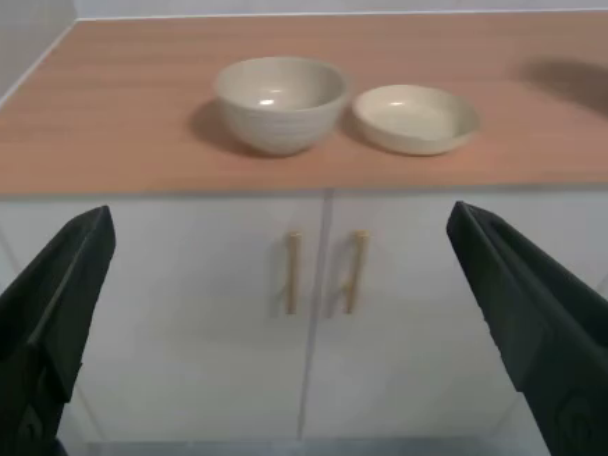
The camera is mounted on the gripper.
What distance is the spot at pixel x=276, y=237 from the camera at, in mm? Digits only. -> 532
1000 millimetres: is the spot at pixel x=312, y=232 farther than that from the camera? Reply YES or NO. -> NO.
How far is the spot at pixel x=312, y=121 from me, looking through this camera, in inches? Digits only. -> 17.7
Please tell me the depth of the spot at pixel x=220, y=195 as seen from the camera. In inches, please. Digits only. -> 18.8
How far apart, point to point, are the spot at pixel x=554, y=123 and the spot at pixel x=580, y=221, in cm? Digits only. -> 14.1
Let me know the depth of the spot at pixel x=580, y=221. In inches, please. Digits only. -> 22.1
